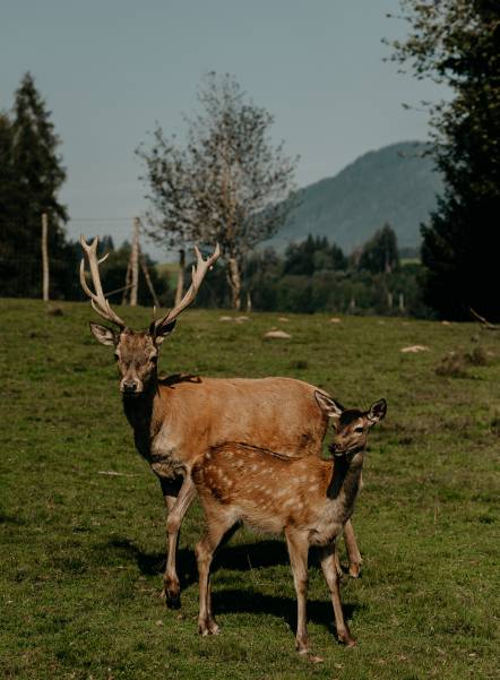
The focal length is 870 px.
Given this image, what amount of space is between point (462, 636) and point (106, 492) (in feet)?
23.8

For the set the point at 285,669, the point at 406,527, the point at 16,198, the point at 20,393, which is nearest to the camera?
the point at 285,669

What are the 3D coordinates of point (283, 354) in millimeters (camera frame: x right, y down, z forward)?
(1052, 464, 27438)

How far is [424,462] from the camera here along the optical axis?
16719 mm

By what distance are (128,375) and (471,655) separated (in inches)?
189

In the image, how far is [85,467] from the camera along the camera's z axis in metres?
16.0

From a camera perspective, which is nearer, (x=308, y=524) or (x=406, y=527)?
(x=308, y=524)

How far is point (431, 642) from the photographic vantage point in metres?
8.88

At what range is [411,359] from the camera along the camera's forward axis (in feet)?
90.2

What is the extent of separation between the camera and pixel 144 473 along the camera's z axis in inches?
625

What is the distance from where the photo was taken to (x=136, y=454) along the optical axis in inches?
675

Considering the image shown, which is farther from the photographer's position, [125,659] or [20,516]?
[20,516]

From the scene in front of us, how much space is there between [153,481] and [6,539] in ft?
12.6

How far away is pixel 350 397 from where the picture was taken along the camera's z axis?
21.8 meters

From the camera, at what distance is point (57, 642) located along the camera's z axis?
28.4 feet

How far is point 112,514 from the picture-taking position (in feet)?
44.2

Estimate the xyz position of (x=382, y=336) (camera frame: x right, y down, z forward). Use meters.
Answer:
(4.88, -0.12, 31.95)

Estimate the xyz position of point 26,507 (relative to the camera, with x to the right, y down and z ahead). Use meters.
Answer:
(-3.47, 2.60, 13.53)

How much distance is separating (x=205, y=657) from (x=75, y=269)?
66.5 metres

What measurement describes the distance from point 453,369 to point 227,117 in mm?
41156

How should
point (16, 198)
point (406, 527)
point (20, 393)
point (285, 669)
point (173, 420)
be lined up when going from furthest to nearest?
point (16, 198) → point (20, 393) → point (406, 527) → point (173, 420) → point (285, 669)

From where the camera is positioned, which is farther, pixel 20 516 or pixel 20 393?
pixel 20 393

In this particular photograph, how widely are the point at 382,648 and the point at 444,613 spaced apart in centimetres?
121
